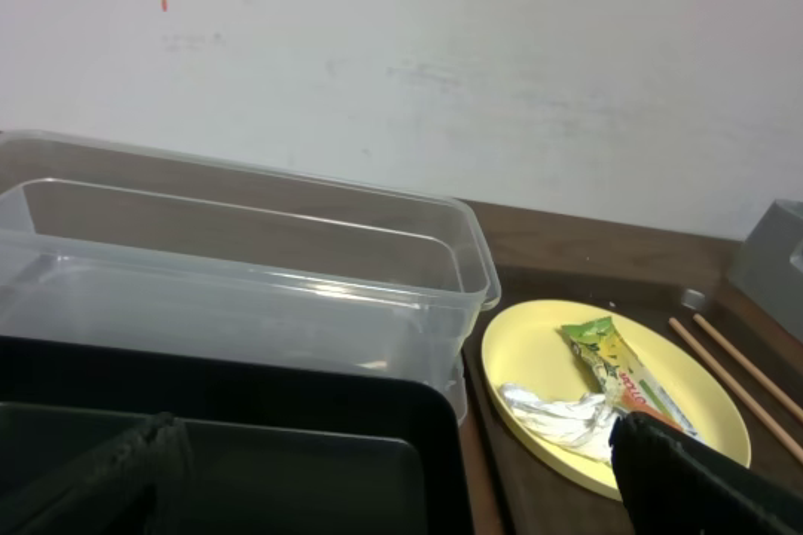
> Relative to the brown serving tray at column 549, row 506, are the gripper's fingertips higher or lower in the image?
Higher.
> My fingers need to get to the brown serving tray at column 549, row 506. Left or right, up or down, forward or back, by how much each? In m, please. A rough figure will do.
0.09m right, then 0.17m down, then 0.11m forward.
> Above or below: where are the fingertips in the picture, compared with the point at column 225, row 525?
Above.
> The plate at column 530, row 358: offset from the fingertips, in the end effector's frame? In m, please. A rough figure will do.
0.10m right, then 0.15m down, then 0.23m forward.
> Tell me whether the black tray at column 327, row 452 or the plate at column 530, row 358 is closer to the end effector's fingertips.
The black tray.
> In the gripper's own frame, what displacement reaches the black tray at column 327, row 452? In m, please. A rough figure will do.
0.04m left, then 0.14m down, then 0.13m forward.
